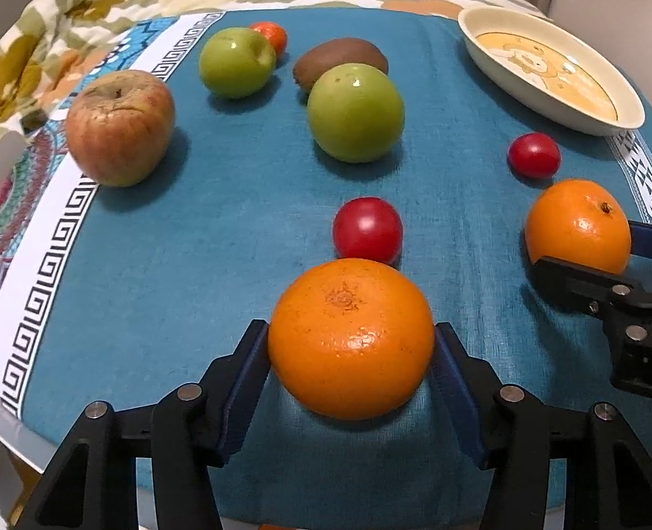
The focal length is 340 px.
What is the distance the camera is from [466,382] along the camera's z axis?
0.080 m

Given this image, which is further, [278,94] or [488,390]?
[278,94]

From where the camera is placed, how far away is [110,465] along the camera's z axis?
0.169 feet

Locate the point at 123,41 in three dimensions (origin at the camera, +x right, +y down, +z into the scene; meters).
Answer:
(-0.252, -0.260, 0.281)

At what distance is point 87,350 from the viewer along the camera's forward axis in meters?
0.136

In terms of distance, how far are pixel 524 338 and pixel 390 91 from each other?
13.8cm

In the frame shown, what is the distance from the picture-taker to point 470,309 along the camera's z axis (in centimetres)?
14.4

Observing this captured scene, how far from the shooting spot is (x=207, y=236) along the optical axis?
0.538 feet

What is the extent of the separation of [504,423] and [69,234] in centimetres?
23.5

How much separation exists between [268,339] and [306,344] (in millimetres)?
19

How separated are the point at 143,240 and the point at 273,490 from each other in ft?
0.454

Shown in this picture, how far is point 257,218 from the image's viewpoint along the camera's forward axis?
0.551 feet

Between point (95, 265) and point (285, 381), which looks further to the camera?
point (95, 265)

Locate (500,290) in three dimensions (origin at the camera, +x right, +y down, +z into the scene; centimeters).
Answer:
(8.4, 1.4, 14.7)

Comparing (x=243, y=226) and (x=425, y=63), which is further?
(x=425, y=63)

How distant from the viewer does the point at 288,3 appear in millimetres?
671

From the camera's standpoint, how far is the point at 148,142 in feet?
0.501
